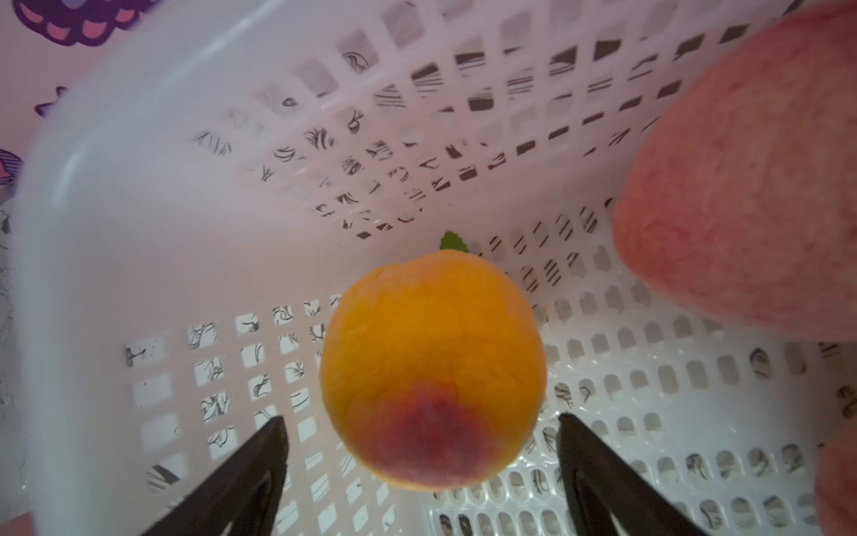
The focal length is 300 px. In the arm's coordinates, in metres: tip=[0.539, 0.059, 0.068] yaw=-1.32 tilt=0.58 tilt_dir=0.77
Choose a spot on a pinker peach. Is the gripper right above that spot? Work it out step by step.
Pinker peach: pixel (742, 186)
Where the gripper would land: (422, 434)
Gap right in the image ≈ 0.072 m
Gap up in the image ≈ 0.065 m
Image right, in the arm's axes = (cos(yaw), sin(yaw)) = (cos(-1.32), sin(-1.32)) = (0.248, -0.969)
Image up, in the arm's axes = (-sin(yaw), cos(yaw)) = (0.969, 0.248)
Move = gap right × image right + gap up × image up = 0.072 × (0.248, -0.969) + 0.065 × (0.969, 0.248) = (0.081, -0.054) m
Target = tip + move = (0.539, 0.059) + (0.081, -0.054) = (0.620, 0.005) m
Distance to move = √(0.081² + (-0.054)²) = 0.097 m
Lined up (within 0.02 m)? 0.097 ≥ 0.02, so no
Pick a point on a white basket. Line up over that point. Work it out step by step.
White basket: pixel (139, 209)
Where the gripper would land: (422, 434)
Gap right in the image ≈ -0.063 m
Gap up in the image ≈ 0.063 m
Image right, in the arm's axes = (cos(yaw), sin(yaw)) = (cos(-1.32), sin(-1.32)) = (0.248, -0.969)
Image up, in the arm's axes = (-sin(yaw), cos(yaw)) = (0.969, 0.248)
Move = gap right × image right + gap up × image up = -0.063 × (0.248, -0.969) + 0.063 × (0.969, 0.248) = (0.045, 0.077) m
Target = tip + move = (0.539, 0.059) + (0.045, 0.077) = (0.584, 0.136) m
Distance to move = √(0.045² + 0.077²) = 0.089 m
Already lined up (within 0.02 m)? 0.089 ≥ 0.02, so no
